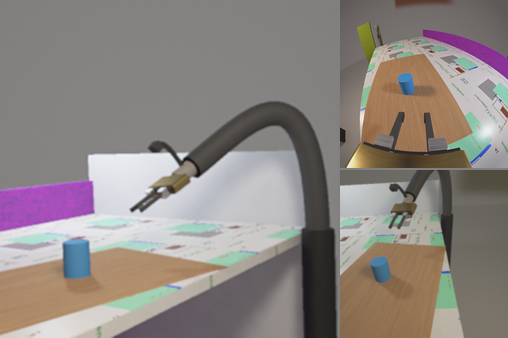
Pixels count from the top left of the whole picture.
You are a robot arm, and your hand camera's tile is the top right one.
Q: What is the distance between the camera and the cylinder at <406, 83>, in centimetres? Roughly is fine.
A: The cylinder at <406, 83> sits about 28 cm away.
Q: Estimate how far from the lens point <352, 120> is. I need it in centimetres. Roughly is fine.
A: Maybe 103 cm.
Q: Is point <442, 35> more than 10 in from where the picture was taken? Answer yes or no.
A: yes
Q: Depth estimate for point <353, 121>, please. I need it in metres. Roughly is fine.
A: Looks like 1.02 m.
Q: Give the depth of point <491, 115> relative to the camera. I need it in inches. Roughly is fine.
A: I'd say 9 in.
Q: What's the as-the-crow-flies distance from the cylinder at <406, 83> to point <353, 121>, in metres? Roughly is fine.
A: Estimated: 1.67 m.
